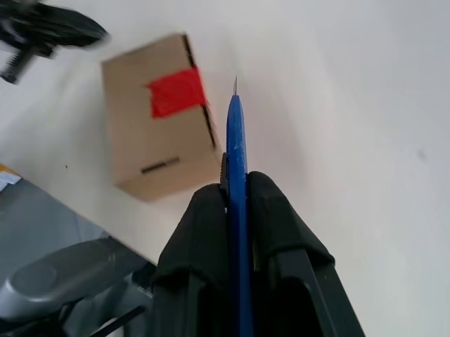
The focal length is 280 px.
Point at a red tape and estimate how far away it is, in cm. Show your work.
Location: (177, 91)
Opposite edges: (151, 101), (201, 84)
Size in the image = √((201 - 151)² + (101 - 84)²) = 53 px
Real size ≈ 4.9 cm
Distance = focal length × real size / size in the image = 280 × 4.9 / 53 = 25.9 cm
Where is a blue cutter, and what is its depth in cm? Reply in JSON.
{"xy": [233, 179], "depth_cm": 8.2}
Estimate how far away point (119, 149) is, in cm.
24.3
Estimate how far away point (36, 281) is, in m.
0.39
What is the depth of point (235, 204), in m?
0.07
